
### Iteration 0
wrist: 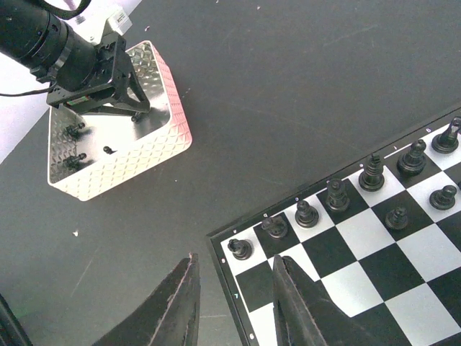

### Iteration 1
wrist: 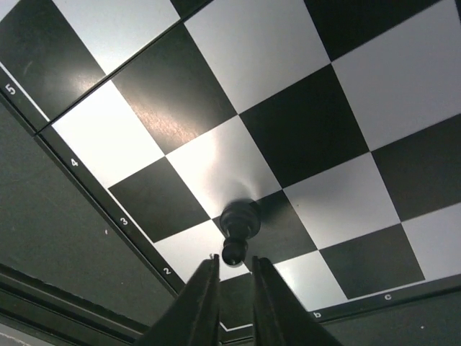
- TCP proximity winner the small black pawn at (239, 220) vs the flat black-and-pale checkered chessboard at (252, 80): small black pawn
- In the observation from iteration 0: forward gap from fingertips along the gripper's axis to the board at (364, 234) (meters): 0.11
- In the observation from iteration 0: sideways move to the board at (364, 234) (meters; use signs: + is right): 0.10
